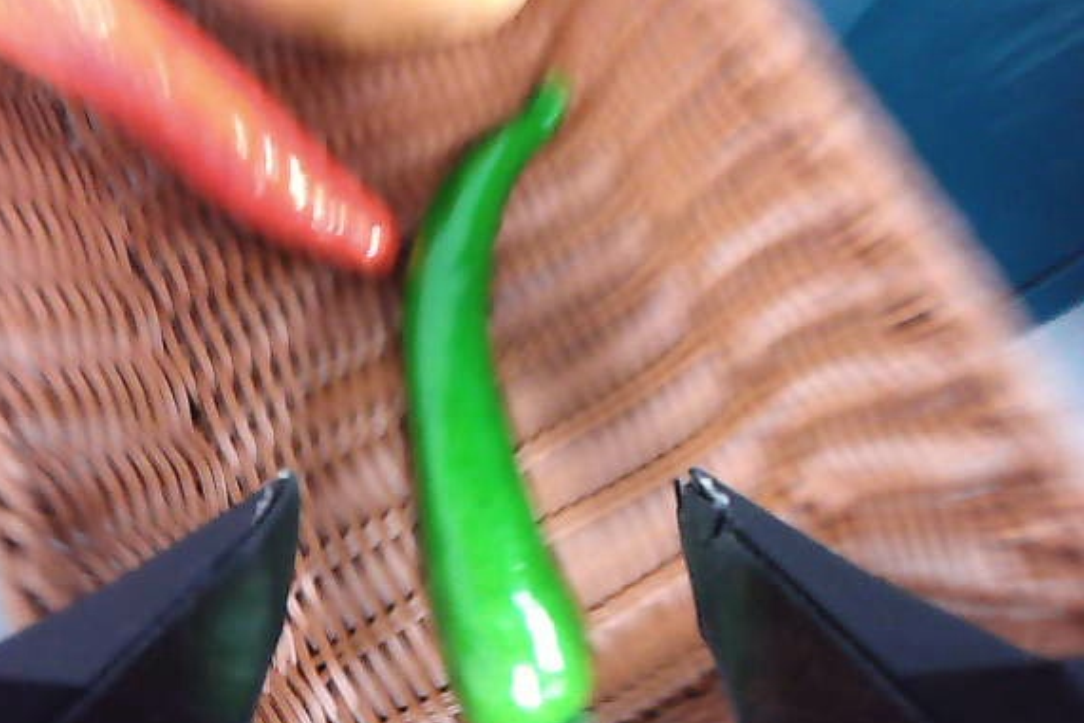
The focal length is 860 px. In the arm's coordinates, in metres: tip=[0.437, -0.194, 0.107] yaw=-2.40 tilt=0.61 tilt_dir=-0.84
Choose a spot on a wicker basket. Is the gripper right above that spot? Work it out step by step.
Wicker basket: at (737, 289)
Spot straight below the gripper: (492, 516)
Error right in the image ≈ 0.061 m
Error up in the image ≈ 0.055 m
Image right, in the arm's axes = (cos(yaw), sin(yaw)) = (cos(-2.40), sin(-2.40)) = (-0.737, -0.675)
Image up, in the arm's axes = (-sin(yaw), cos(yaw)) = (0.675, -0.737)
Move = error right × image right + error up × image up = 0.061 × (-0.737, -0.675) + 0.055 × (0.675, -0.737) = (-0.008, -0.082) m
New position = tip + move = (0.437, -0.194) + (-0.008, -0.082) = (0.429, -0.276) m
Distance to move = √((-0.008)² + (-0.082)²) = 0.082 m
Lined up (within 0.02 m)? 0.082 ≥ 0.02, so no
